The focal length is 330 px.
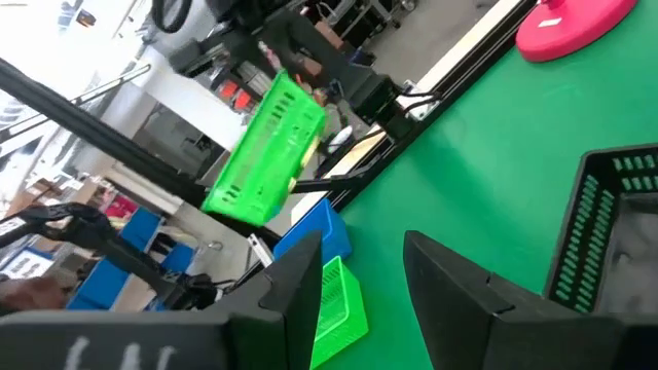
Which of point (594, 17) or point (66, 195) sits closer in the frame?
point (594, 17)

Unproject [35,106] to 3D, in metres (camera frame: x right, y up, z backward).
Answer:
(-0.474, 0.131, -0.531)

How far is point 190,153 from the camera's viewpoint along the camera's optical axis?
504.4 cm

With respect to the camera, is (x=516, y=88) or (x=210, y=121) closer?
(x=516, y=88)

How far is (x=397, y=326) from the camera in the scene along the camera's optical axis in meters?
0.416

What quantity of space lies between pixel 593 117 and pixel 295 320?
1.497 feet

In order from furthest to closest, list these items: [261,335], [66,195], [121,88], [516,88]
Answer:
[121,88]
[66,195]
[516,88]
[261,335]

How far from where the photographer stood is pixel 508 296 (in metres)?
0.063

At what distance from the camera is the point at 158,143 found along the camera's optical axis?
192.96 inches

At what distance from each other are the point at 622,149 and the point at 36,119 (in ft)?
16.055

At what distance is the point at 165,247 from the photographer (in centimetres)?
380.8

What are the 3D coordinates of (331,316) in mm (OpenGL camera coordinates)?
(3, -198, -512)

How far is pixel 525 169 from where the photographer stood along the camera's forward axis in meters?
0.409

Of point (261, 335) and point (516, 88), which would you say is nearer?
point (261, 335)

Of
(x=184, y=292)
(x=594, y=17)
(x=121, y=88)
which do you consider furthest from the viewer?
(x=121, y=88)

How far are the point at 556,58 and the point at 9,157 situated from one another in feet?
15.648

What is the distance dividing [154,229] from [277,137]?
150.54 inches

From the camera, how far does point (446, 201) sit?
47.9 centimetres

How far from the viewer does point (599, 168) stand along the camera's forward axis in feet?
0.966

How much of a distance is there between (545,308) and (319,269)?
53 mm

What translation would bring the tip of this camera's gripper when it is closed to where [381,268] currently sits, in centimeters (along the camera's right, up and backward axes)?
(6.8, -10.4, -39.1)

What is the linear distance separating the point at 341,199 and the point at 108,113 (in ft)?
16.800

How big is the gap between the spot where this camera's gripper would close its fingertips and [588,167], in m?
0.291

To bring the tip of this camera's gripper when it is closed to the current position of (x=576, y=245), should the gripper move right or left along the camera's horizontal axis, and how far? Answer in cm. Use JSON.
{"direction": "right", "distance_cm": 19.6}

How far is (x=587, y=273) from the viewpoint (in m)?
0.276

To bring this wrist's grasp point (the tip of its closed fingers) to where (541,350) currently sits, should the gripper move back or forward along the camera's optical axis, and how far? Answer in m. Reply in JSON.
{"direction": "back", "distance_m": 0.063}

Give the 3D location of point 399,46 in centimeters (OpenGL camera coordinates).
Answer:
(78.2, 157.1, -370.2)
